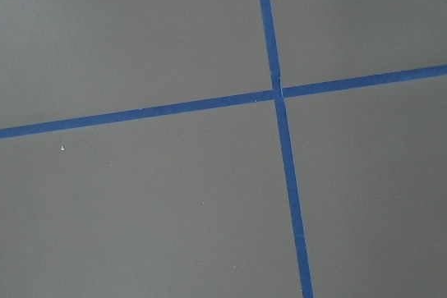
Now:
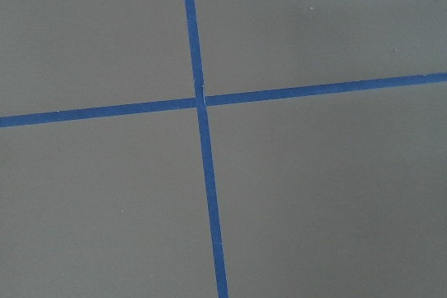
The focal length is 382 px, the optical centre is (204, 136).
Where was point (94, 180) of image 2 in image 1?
[176, 173]
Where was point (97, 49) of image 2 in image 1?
[175, 47]
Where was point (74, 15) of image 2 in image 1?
[152, 15]
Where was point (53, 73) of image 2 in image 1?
[135, 72]
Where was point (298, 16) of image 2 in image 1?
[379, 0]
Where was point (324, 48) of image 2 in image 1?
[409, 32]
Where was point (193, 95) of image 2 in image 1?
[270, 87]
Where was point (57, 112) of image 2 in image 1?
[140, 109]
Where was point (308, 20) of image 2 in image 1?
[390, 3]
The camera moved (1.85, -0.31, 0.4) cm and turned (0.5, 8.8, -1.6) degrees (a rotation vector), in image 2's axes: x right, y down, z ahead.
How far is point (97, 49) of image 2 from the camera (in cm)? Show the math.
In image 1: (175, 47)
Lens distortion: small
Without the rotation = (175, 47) rotated by (-0.5, -8.8, 1.6) degrees = (117, 47)
Parallax in x = 117 − 97 = 20 px
Pixels from centre = 117 − 204 = -87 px
Depth = (focal length × move right − pixels from centre × move ahead) / parallax = (382 × 1.85 − (-87) × 0.4) / 20 = (706.7 − (-34.8)) / 20 = 741.5 / 20 = 37.1 cm
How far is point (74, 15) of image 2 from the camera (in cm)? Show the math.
In image 1: (152, 15)
Lens distortion: small
Without the rotation = (152, 15) rotated by (-0.5, -8.8, 1.6) degrees = (94, 12)
Parallax in x = 94 − 74 = 20 px
Pixels from centre = 94 − 204 = -110 px
Depth = (focal length × move right − pixels from centre × move ahead) / parallax = (382 × 1.85 − (-110) × 0.4) / 20 = (706.7 − (-44)) / 20 = 750.7 / 20 = 37.5 cm
